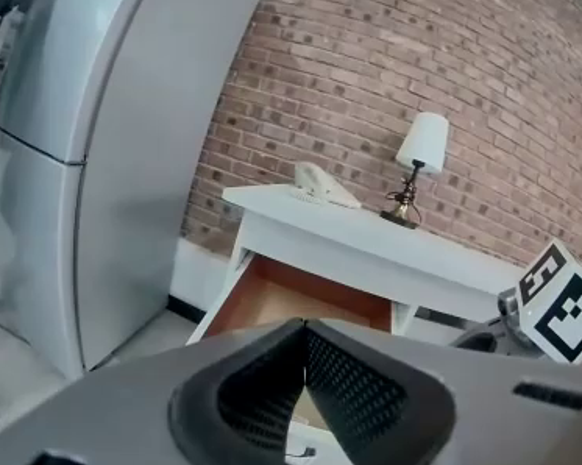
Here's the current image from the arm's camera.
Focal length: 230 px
Question: distance camera the point at (498,205)
Tell me briefly.
Answer: 0.785 metres.

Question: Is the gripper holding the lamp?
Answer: No, it's on the tabletop.

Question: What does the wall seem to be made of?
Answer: It seems to be made of reddish-brown brick, or covered to look like it.

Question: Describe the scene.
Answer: A gripper points toward a white table with an open drawer, set against a brick-patterned wall. A telephone and a small lamp with a white shade sit on the tabletop. A tall silver-grey refrigerator stands on the left, and a block with black-and-white markers is on the right.

